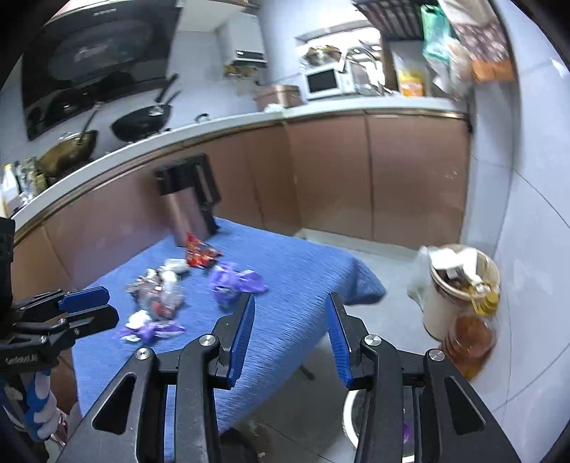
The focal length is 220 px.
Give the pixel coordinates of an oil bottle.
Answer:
[470,342]

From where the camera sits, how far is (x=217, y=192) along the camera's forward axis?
0.556 m

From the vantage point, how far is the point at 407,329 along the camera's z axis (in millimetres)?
714

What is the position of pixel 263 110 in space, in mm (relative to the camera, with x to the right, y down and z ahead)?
(-187, -946, 1374)

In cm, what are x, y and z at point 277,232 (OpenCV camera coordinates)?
(-6.6, -5.0, 120.3)

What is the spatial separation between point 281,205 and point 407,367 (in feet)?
3.767

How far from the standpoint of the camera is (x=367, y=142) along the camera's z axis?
866mm

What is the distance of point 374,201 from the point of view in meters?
0.994

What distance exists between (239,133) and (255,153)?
127 mm

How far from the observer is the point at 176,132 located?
631 millimetres

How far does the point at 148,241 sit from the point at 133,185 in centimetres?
19.9

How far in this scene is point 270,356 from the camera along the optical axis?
261 mm

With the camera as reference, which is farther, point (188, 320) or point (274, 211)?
point (274, 211)

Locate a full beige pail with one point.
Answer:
[459, 285]

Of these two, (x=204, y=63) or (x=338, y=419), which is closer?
(x=338, y=419)

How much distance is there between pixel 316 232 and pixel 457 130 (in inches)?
37.94

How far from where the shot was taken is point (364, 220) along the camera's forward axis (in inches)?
42.55

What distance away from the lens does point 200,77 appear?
3.642 feet

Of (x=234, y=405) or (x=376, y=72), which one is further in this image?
(x=376, y=72)
